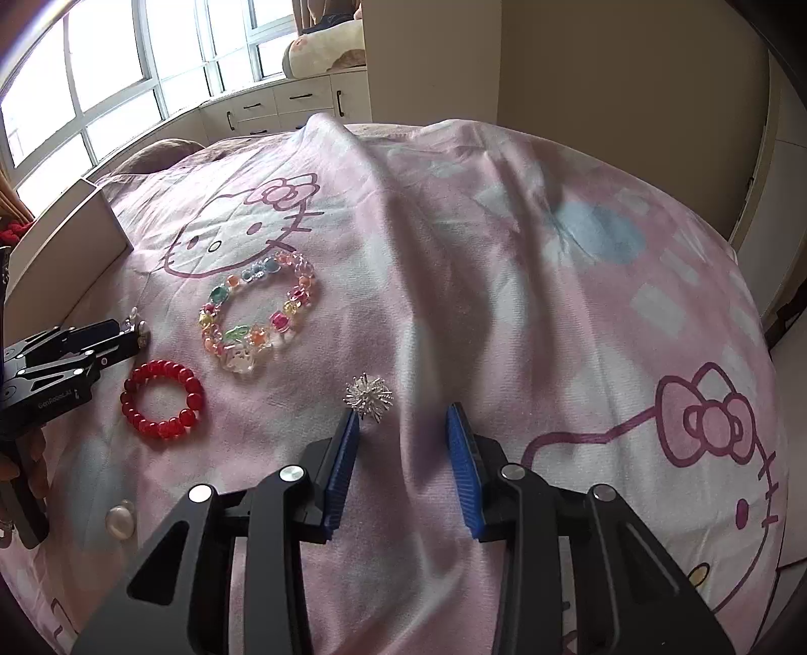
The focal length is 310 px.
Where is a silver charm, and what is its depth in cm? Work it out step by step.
Position in the image: (368, 394)
Endpoints: (353, 381), (385, 411)
Apparent size = sqrt((385 - 353)^2 + (411 - 381)^2) = 44 px
Real size: about 1.9 cm
Depth = focal length * real size / apparent size = 310 * 1.9 / 44 = 13.4 cm
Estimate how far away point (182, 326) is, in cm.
16.9
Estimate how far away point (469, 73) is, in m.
0.57
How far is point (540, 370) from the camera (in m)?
0.13
